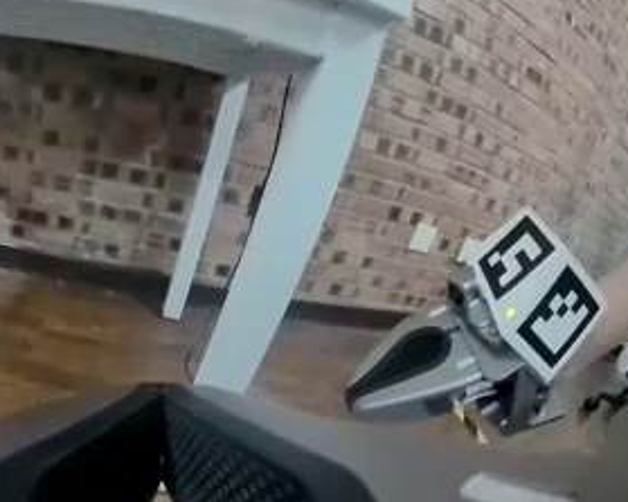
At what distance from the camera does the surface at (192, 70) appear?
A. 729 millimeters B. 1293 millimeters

A. 729 millimeters

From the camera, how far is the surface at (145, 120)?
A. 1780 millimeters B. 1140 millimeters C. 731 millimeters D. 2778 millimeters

C. 731 millimeters

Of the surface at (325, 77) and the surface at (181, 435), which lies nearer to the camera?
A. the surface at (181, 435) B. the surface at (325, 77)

A. the surface at (181, 435)

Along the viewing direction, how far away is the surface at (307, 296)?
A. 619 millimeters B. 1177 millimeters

B. 1177 millimeters

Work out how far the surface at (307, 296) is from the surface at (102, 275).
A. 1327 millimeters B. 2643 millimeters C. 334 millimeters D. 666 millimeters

D. 666 millimeters

